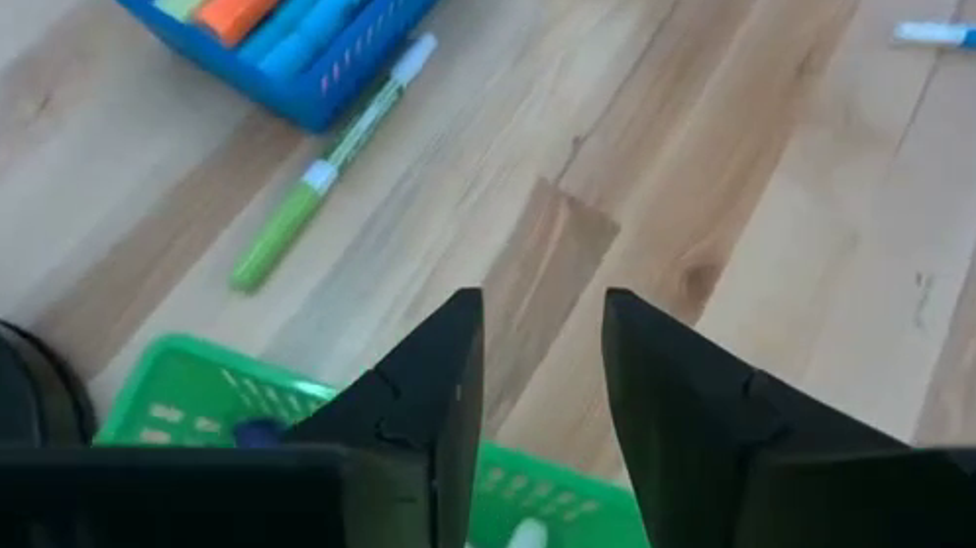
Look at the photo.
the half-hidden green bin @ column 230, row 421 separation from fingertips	15 centimeters.
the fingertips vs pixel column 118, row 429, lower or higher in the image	Higher.
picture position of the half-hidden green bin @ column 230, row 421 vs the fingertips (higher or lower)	Lower.
